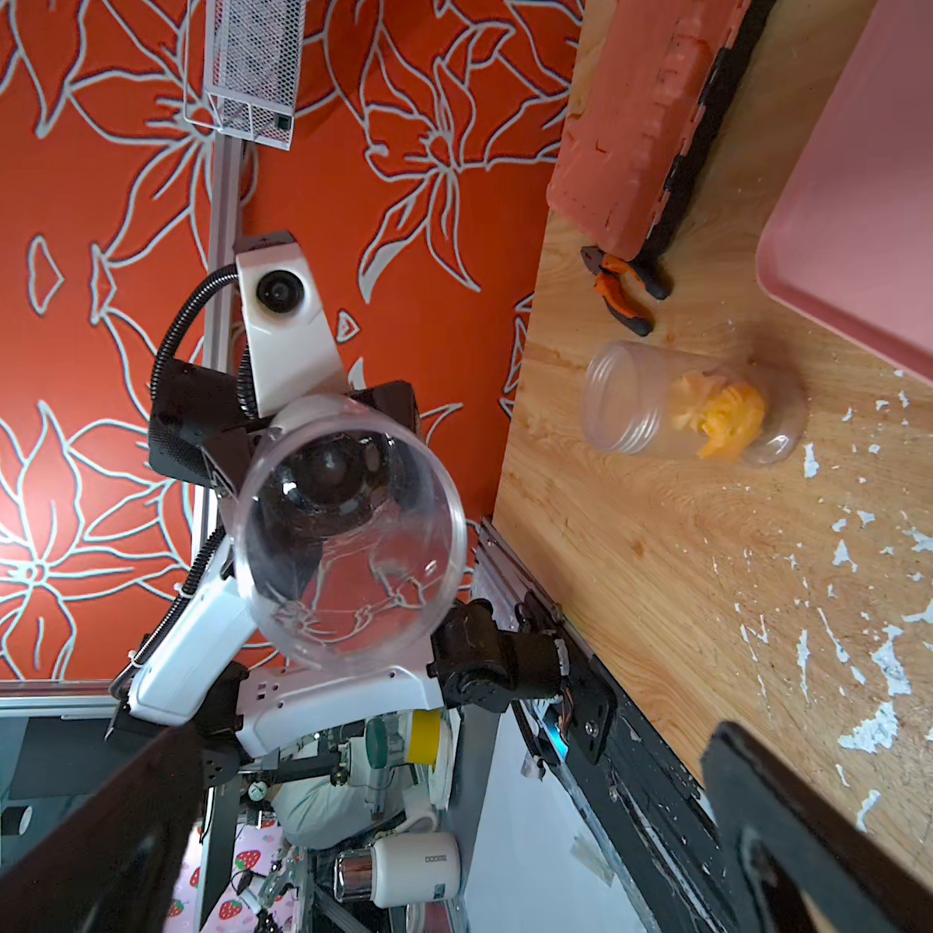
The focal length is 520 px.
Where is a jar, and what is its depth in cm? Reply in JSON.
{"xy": [669, 403], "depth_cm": 29.9}
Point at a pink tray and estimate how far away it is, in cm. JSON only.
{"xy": [829, 247], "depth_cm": 31.9}
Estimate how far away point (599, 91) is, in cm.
50.1
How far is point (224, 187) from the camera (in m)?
0.647
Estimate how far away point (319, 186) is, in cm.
69.2
